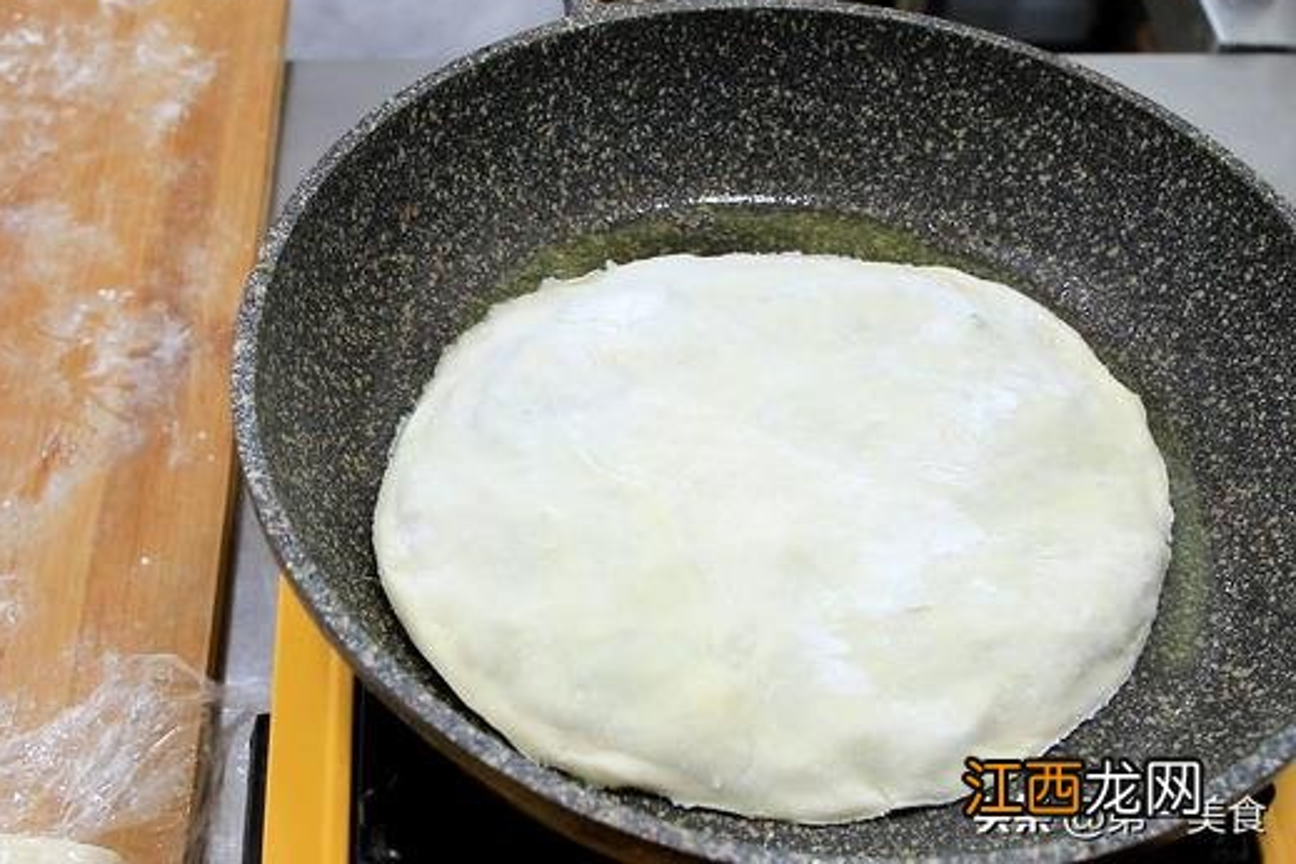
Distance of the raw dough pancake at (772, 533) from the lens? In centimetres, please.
60.4 cm.
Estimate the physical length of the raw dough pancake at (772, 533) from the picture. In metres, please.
0.205 m.
